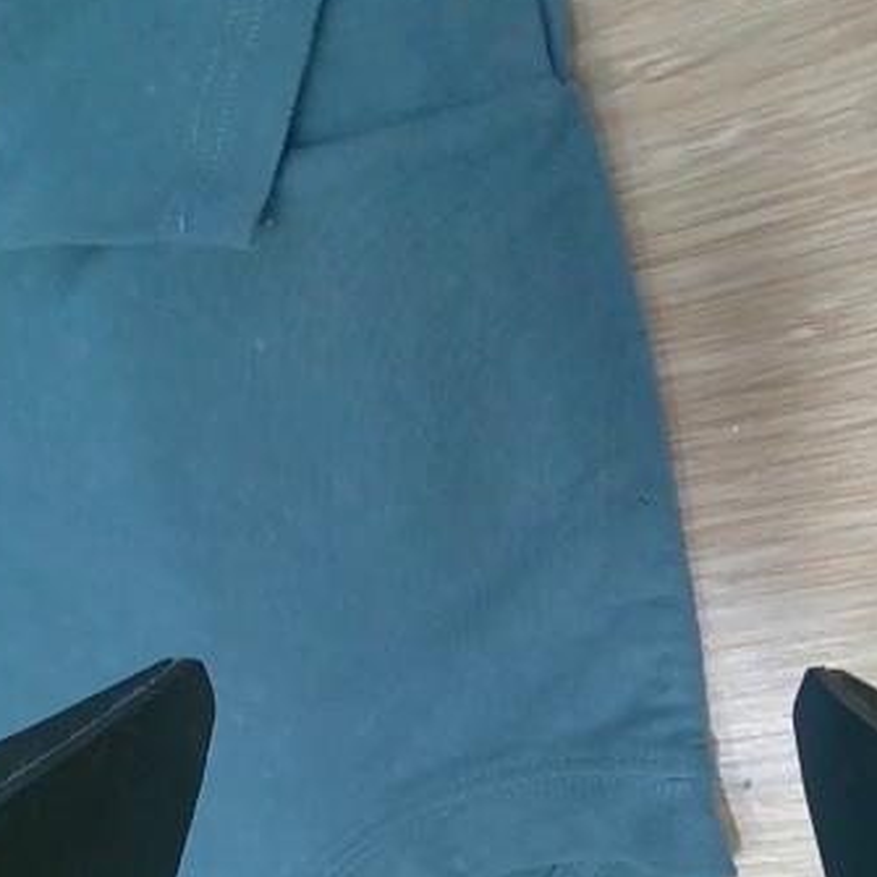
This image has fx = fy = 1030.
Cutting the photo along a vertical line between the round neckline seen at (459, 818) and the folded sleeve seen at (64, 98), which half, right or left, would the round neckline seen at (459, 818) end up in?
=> right
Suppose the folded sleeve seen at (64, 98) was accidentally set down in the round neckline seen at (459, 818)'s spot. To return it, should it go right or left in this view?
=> left
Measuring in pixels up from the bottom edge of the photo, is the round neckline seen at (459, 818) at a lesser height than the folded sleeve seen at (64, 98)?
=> yes
